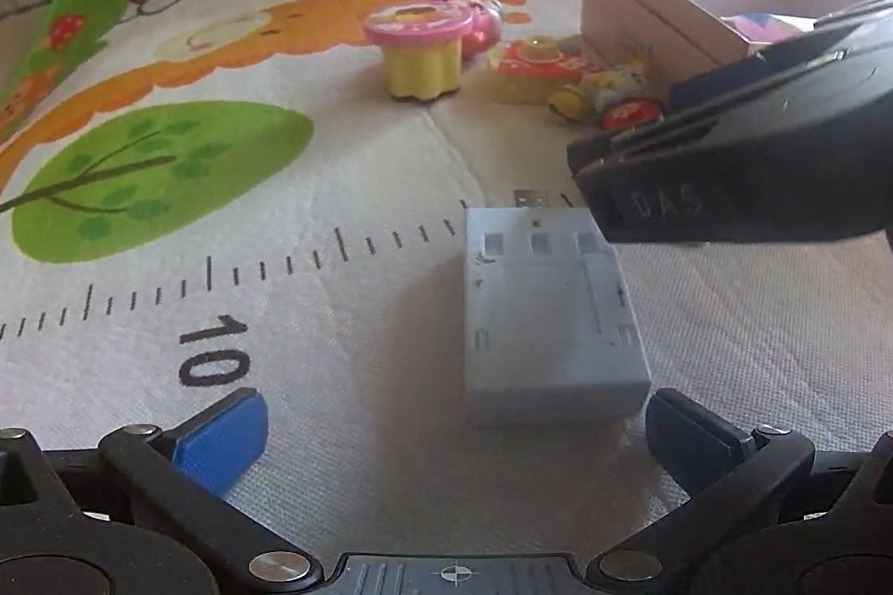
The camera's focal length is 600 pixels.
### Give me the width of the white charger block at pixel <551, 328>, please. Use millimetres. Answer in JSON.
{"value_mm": 48}

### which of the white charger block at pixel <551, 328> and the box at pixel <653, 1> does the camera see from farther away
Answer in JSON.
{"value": "box"}

